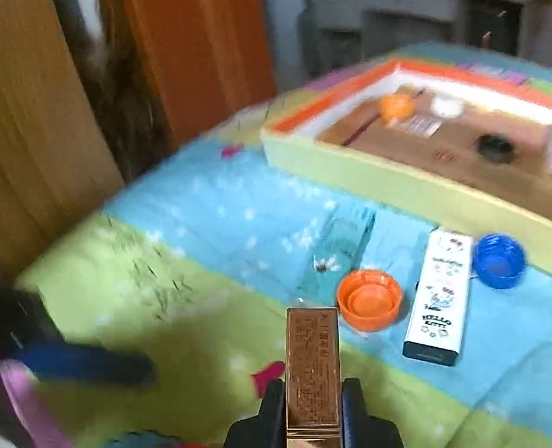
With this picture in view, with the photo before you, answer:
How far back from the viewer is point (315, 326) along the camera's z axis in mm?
119

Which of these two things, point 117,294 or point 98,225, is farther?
point 98,225

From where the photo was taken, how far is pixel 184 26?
1.037ft

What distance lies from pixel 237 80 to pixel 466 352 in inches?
13.51

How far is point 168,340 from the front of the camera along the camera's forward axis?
0.591 feet

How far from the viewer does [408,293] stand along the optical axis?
17.3 cm

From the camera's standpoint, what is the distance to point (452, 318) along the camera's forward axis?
0.476 feet

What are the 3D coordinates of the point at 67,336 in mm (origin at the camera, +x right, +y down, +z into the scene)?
(-133, 64, 196)

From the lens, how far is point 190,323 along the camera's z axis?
0.186 meters

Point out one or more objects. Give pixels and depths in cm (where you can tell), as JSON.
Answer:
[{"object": "white Hello Kitty box", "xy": [440, 298], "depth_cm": 15.5}, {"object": "shiny gold box", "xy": [312, 381], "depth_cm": 10.5}, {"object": "clear bottle", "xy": [339, 251]}, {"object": "orange-rimmed tray", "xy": [442, 198], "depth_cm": 19.3}, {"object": "orange cap", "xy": [370, 300], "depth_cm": 16.7}, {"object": "colourful cartoon cloth", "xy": [501, 393], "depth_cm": 12.1}]

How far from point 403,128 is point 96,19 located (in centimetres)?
34.0

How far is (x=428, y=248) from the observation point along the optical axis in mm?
182

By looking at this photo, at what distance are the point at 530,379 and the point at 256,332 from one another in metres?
0.133

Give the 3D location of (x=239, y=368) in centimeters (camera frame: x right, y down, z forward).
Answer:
(-1.8, 6.6, 16.0)

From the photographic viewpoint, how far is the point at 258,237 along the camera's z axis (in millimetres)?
228

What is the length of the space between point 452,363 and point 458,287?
39 millimetres

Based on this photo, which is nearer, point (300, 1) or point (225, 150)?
point (225, 150)

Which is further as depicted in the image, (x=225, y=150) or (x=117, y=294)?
(x=225, y=150)
